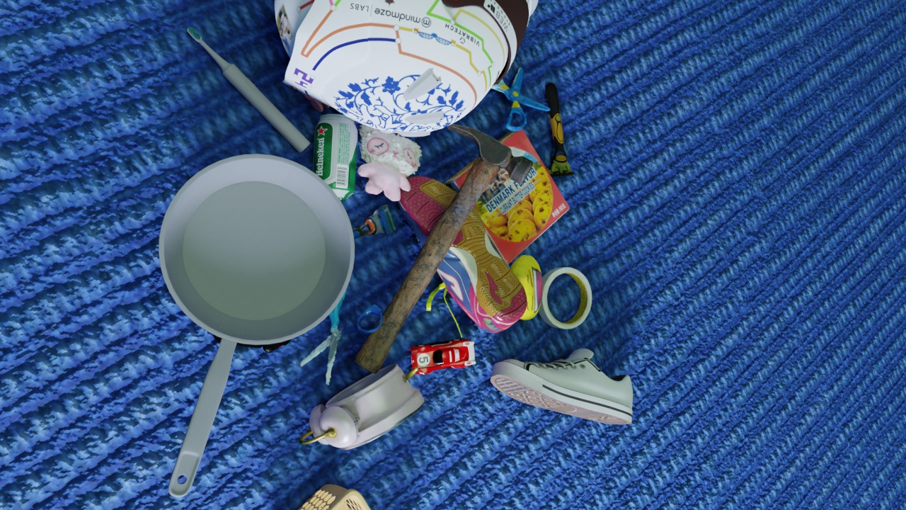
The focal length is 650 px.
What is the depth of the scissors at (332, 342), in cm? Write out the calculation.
Edge pixels: (381, 309), (326, 383)
True span across the line of sight ~ 11.3 cm
Span in pixels = sqrt((381 - 326)**2 + (383 - 309)**2) = 92 px
Depth = focal length * true span / span in pixels = 650 * 11.3 / 92 = 79.8 cm
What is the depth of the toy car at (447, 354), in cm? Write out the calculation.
Edge pixels: (411, 361), (475, 351)
True span across the line of sight ~ 8.8 cm
Span in pixels = sqrt((475 - 411)**2 + (361 - 351)**2) = 65 px
Depth = focal length * true span / span in pixels = 650 * 8.8 / 65 = 88.0 cm
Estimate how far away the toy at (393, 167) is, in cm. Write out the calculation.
Edge pixels: (360, 147), (420, 164)
True span across the line of sight ~ 8.1 cm
Span in pixels = sqrt((420 - 360)**2 + (164 - 147)**2) = 62 px
Depth = focal length * true span / span in pixels = 650 * 8.1 / 62 = 84.9 cm
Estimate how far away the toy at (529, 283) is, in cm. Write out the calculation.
Edge pixels: (522, 255), (534, 316)
True span across the line of sight ~ 9.0 cm
Span in pixels = sqrt((534 - 522)**2 + (316 - 255)**2) = 62 px
Depth = focal length * true span / span in pixels = 650 * 9.0 / 62 = 94.4 cm
